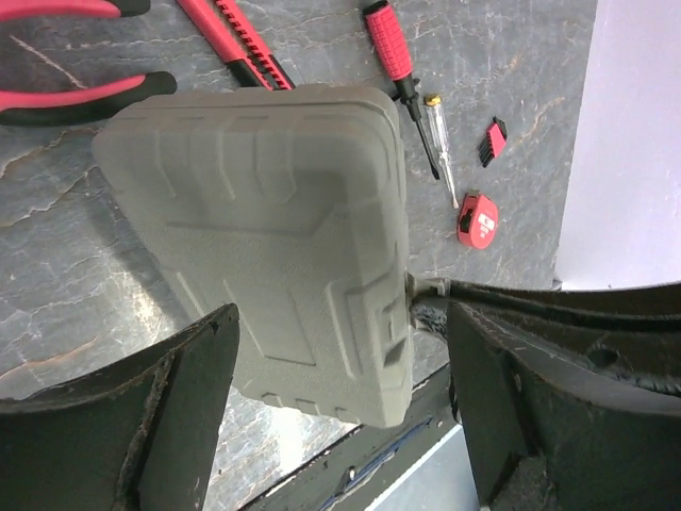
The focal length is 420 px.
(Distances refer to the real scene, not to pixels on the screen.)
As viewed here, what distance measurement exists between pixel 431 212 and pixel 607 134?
0.46 metres

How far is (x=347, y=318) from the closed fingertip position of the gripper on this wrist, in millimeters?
25

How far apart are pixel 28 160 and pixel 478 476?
8.84 inches

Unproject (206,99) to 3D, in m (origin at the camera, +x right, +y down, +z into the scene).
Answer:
(-0.056, -0.062, 0.165)

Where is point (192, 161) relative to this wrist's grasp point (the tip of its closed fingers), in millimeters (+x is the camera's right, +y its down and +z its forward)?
(-54, -54, 1)

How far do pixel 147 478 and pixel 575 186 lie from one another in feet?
2.70

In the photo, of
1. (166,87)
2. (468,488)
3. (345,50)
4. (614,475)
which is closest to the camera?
(614,475)

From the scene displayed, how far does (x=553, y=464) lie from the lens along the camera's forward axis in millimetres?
73

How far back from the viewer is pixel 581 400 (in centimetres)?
6.4

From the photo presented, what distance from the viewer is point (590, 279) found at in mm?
780

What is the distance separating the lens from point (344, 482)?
16.85 inches

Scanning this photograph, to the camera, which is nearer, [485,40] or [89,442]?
[89,442]

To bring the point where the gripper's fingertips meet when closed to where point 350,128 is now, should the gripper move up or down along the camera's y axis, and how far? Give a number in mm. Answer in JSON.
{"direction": "up", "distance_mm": 59}

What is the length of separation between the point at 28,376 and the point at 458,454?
1.919 feet

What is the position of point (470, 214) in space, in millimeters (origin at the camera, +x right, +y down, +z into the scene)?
(140, -48, 470)

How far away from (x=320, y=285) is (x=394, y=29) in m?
0.24

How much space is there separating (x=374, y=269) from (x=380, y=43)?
0.763 ft

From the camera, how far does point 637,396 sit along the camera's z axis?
0.217ft

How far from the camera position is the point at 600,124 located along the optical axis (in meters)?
0.70

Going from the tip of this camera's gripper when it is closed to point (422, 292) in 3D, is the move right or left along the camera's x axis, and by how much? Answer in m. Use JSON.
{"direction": "right", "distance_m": 0.037}

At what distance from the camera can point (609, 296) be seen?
160mm

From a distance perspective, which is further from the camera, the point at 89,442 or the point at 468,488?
the point at 468,488

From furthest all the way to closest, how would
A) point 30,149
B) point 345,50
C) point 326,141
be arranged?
point 345,50
point 30,149
point 326,141

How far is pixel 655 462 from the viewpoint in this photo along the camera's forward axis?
0.05 meters

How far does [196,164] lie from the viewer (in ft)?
0.49

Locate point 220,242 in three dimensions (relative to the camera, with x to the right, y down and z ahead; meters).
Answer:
(-0.052, -0.006, 0.172)
